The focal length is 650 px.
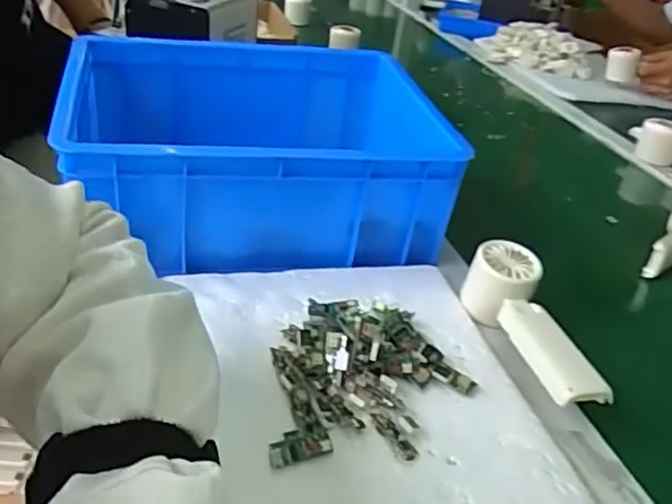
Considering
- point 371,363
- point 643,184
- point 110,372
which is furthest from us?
point 643,184

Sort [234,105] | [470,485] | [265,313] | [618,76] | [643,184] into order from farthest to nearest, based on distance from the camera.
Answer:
1. [618,76]
2. [643,184]
3. [234,105]
4. [265,313]
5. [470,485]

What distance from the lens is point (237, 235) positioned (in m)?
0.55

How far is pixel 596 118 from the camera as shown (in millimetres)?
1126

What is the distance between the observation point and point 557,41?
130.9 centimetres

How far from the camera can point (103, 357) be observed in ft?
0.87

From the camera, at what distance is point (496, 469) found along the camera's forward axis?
0.40m

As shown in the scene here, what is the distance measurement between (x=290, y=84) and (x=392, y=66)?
11.3cm

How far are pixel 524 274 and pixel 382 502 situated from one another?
234mm

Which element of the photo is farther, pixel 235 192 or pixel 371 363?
pixel 235 192

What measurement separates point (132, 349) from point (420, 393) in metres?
0.23

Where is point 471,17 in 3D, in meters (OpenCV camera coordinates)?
(0.325, -0.565, 1.558)

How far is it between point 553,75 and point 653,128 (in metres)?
0.38

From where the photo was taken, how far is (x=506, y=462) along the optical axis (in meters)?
0.41

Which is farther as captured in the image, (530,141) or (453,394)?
(530,141)

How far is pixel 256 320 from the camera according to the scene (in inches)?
19.83

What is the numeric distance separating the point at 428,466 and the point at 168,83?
1.607 feet

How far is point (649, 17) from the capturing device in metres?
1.47

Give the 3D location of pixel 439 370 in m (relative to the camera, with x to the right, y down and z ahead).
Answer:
(0.073, 0.084, 0.458)

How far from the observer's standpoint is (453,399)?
448mm

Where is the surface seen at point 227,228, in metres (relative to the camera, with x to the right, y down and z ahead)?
(-0.090, -0.019, 0.541)

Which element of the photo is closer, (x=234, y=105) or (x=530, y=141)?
(x=234, y=105)

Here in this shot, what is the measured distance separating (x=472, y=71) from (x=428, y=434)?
41.92 inches
